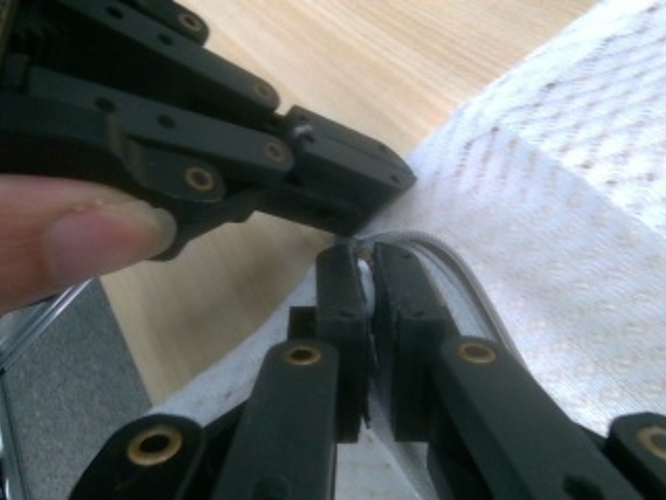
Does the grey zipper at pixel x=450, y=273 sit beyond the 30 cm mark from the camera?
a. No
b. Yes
a
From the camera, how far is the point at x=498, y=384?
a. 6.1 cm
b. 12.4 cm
a
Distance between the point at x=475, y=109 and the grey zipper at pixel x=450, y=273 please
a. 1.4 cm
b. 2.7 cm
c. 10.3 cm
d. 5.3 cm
d
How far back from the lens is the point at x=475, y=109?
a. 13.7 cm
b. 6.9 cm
a
